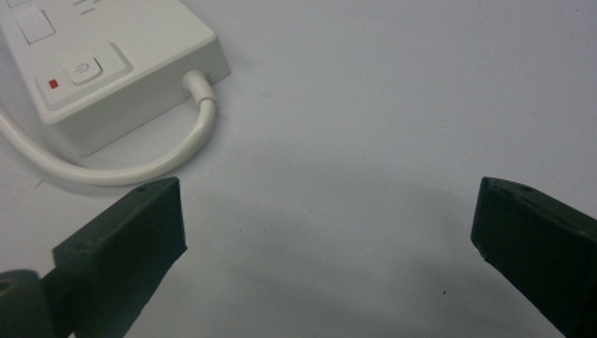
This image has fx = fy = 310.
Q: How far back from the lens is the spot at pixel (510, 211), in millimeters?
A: 75 mm.
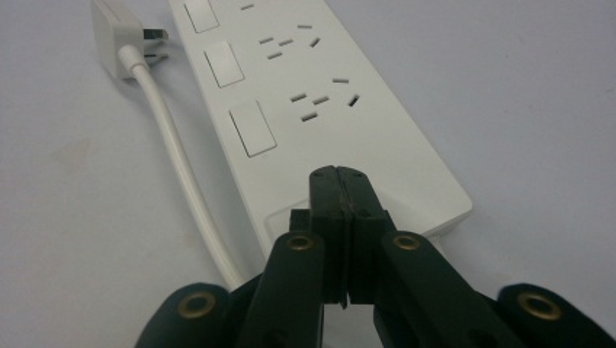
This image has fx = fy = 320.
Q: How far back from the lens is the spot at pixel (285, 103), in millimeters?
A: 151 mm.
